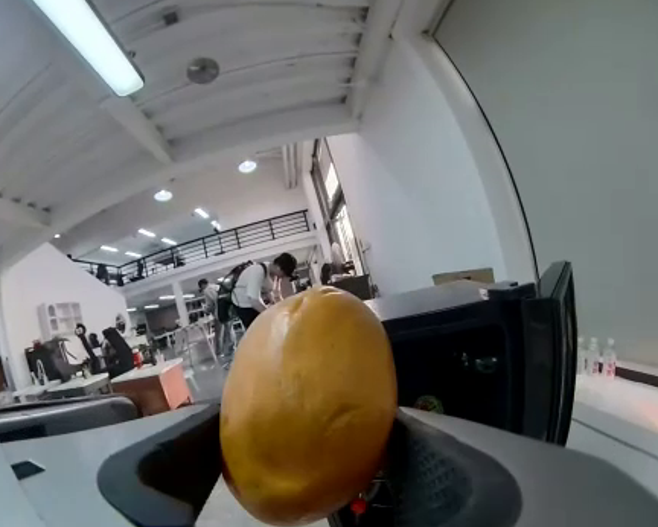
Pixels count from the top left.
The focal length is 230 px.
**Question:** Is the camera closer to the point at (218, 159) than to the orange fruit located at (308, 404)? Write 1 for yes and 0 for no.
**Answer:** 0

**Question:** checking depth order, the point at (369, 130) or the point at (480, 259) nearer the camera? Answer in a sentence.
**Answer:** Depth-wise, of the point at (369, 130) and the point at (480, 259), the nearer is the point at (480, 259).

**Question:** is the point at (169, 110) further away than 4 meters from cam
Write 1 for yes and 0 for no.
**Answer:** 0

**Question:** Of the point at (416, 262) and the point at (372, 204), which has the smaller depth? Answer in a sentence.
**Answer:** Measured from the camera, the closer of the point at (416, 262) and the point at (372, 204) is the point at (416, 262).

**Question:** Does the gap between the lens and the point at (102, 201) exceed 5 meters? Write 1 for yes and 0 for no.
**Answer:** 0

**Question:** I'd like to know the distance between the orange fruit located at (308, 404) and the point at (102, 201). Answer in a sentence.
**Answer:** The estimated distance from the point at (102, 201) to the orange fruit located at (308, 404) is 3.24 meters.

